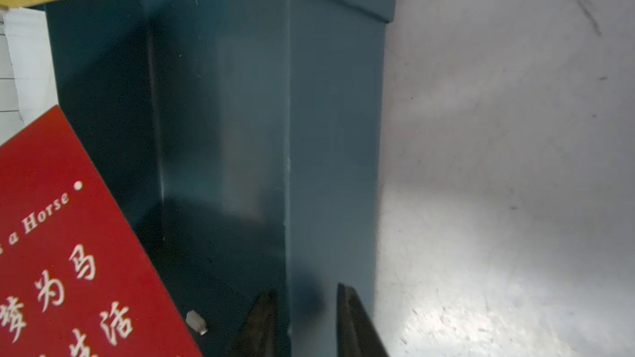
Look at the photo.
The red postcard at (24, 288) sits 115mm from the gripper's fingertips.
